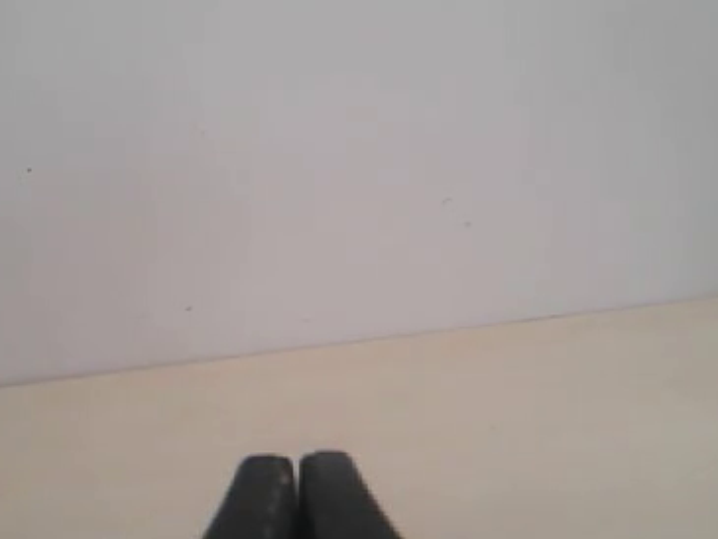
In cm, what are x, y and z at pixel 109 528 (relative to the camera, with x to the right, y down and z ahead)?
(-13.7, 14.2, 52.6)

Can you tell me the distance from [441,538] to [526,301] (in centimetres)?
26.1

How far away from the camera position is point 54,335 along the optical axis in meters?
0.70

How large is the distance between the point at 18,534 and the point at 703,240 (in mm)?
490

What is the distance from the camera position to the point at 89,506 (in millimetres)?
546

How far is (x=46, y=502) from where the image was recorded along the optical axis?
1.822 ft

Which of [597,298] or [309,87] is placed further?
[597,298]

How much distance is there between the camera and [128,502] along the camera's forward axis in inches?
21.50

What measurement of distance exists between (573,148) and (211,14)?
25.8 cm

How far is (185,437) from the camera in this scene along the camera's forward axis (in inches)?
23.92

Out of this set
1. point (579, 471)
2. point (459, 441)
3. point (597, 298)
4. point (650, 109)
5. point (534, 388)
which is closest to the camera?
point (579, 471)

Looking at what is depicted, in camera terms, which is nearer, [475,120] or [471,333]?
[475,120]

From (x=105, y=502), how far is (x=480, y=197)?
1.051 feet

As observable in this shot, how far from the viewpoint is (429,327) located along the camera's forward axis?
2.342ft

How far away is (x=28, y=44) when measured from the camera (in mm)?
613

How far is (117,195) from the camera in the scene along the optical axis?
0.66m

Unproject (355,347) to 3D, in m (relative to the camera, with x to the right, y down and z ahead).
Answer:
(-0.003, 0.056, 0.700)

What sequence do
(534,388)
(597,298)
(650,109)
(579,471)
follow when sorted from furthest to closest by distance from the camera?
(597,298) > (650,109) > (534,388) > (579,471)

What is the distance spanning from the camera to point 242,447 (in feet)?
1.93

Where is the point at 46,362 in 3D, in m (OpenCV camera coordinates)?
(-0.232, 0.069, 0.705)

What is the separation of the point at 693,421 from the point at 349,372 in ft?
0.72

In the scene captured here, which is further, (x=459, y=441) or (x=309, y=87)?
(x=309, y=87)

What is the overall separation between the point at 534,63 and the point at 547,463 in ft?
0.86
